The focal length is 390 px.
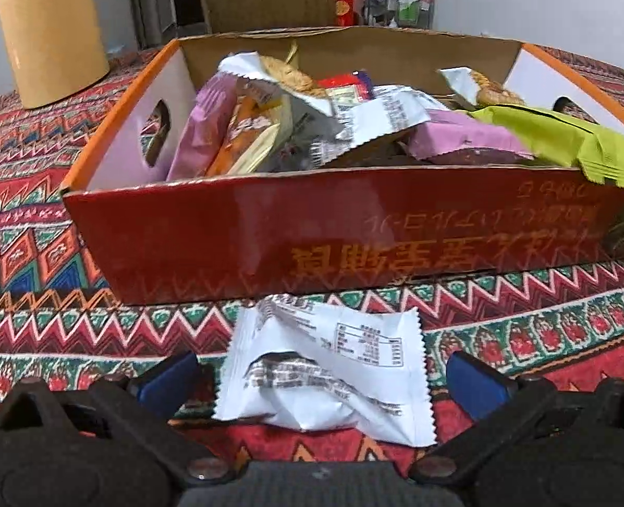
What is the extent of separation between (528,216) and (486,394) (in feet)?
0.280

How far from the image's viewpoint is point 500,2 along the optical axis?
108.7 cm

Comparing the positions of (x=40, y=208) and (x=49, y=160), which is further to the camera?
(x=49, y=160)

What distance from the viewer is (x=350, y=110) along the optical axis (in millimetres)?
185

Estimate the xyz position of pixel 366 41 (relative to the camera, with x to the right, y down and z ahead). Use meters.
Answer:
(0.045, -0.181, 0.297)

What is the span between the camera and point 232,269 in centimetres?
16.0

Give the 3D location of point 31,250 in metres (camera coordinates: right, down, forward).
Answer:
(-0.183, -0.003, 0.206)

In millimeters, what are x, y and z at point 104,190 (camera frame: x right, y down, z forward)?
(-75, -23, 126)

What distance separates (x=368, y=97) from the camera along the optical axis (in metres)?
0.260

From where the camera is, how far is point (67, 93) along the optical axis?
0.399 metres

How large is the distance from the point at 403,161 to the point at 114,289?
145mm

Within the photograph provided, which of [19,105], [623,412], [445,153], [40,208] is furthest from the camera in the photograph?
[19,105]

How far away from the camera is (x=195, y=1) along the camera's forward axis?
371.4 cm

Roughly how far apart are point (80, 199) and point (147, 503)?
4.53 inches

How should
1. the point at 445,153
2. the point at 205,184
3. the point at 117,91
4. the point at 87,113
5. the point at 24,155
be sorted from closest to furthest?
the point at 205,184
the point at 445,153
the point at 24,155
the point at 87,113
the point at 117,91

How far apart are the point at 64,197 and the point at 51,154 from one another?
0.234 meters

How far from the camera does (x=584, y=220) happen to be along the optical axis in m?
0.158

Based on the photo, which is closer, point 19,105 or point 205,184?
point 205,184

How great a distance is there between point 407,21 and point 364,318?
1.898 metres

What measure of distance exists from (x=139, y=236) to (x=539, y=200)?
6.47 inches

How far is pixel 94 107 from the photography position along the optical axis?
364 mm

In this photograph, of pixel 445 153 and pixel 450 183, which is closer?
pixel 450 183

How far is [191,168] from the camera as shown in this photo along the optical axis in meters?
0.185
